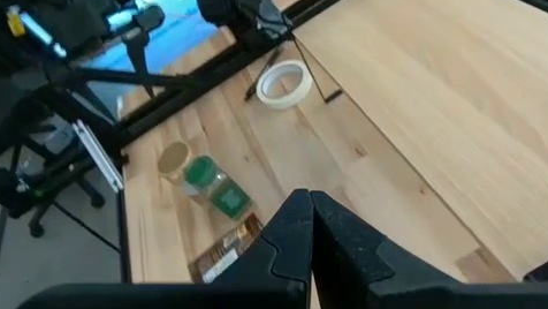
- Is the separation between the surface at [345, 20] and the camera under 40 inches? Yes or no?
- Yes.
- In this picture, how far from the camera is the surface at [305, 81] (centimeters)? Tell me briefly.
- Looking through the camera, the surface at [305, 81] is about 63.9 centimeters away.
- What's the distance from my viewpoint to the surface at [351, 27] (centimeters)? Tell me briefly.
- Relative to the camera, the surface at [351, 27] sits at a depth of 46.1 centimeters.
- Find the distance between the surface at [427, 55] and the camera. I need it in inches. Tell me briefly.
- The depth of the surface at [427, 55] is 15.2 inches.
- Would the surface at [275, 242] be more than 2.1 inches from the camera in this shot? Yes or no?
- Yes.
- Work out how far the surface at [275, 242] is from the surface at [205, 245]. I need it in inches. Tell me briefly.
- The distance of the surface at [275, 242] from the surface at [205, 245] is about 20.2 inches.
